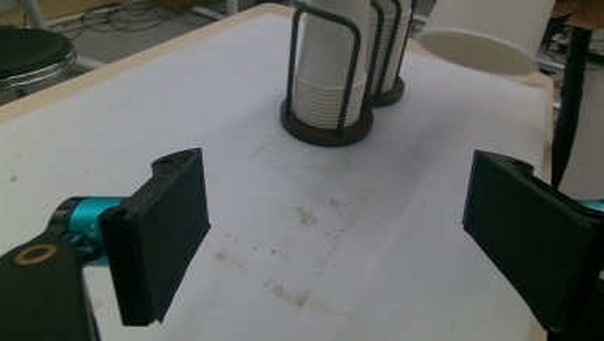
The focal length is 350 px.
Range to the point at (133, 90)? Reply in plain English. Around 42.4 cm.
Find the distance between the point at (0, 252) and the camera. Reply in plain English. Somewhere near 24.6 cm.
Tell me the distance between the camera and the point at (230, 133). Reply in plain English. 37.1 cm, roughly.
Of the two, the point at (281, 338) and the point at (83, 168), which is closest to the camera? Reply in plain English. The point at (281, 338) is nearer the lens.
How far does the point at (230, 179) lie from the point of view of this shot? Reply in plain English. 31.8 cm or so.
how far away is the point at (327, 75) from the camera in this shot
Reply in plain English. Estimated at 33.1 cm.
